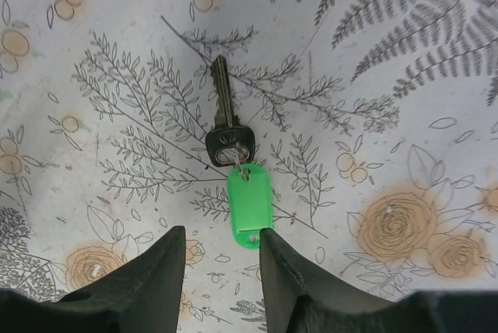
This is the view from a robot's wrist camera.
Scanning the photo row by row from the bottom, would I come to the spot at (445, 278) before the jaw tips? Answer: yes
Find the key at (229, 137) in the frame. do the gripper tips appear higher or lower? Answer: lower
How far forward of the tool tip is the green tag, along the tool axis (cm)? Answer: 2.7
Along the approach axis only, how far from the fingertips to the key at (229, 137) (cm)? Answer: 4.3
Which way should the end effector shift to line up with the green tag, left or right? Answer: right
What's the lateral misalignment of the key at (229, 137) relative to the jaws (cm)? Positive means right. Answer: 0.3
